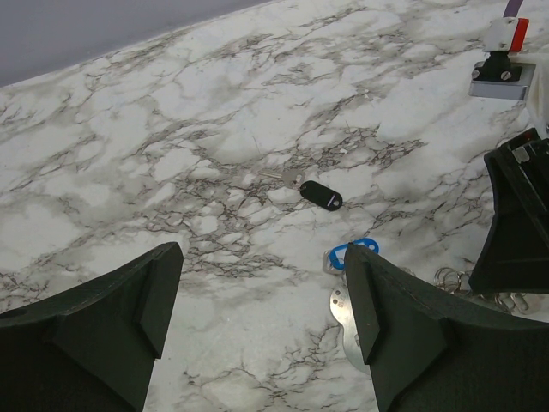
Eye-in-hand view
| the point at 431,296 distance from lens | 3.5 inches |
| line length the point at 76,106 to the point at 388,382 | 21.1 inches |
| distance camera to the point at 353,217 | 13.5 inches |
